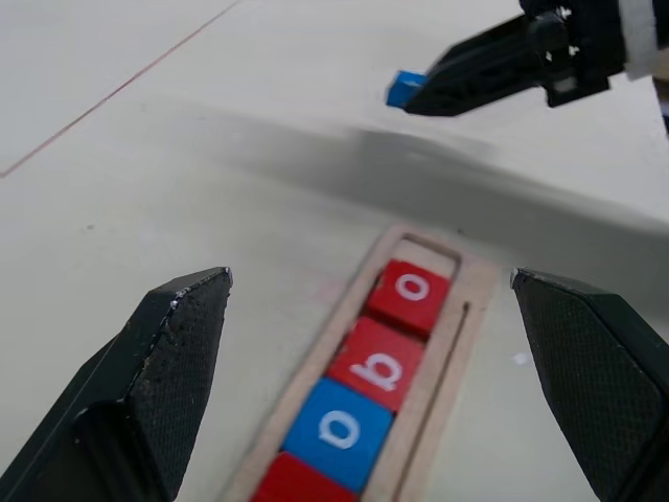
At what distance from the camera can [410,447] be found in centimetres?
15.4

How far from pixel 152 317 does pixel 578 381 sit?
7.7 cm

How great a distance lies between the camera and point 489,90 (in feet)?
0.698

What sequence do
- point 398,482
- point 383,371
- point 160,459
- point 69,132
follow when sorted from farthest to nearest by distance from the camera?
point 69,132, point 383,371, point 398,482, point 160,459

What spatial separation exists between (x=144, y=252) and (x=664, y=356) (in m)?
0.197

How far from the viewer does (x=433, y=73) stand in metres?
0.223

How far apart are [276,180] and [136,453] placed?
0.190m

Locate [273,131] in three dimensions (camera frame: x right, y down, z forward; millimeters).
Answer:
(-39, -77, 263)

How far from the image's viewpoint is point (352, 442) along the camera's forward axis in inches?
5.80

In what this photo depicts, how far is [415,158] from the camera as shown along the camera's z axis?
259mm

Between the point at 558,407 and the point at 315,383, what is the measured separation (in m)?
0.101

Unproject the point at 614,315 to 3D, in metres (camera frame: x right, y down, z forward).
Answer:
(0.048, 0.011, 0.070)

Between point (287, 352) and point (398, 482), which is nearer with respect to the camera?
point (398, 482)

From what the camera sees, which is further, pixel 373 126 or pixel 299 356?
pixel 373 126

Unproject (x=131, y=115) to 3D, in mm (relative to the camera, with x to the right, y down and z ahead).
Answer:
(-128, -87, 260)

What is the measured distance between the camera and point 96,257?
0.633 feet

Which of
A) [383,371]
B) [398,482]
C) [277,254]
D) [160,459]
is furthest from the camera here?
[277,254]

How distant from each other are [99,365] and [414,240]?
177 mm

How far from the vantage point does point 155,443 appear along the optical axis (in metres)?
0.064

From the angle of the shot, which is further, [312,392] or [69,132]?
[69,132]

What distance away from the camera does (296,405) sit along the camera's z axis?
159 mm

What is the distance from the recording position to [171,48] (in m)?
0.295

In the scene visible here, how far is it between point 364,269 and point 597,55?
0.144 m
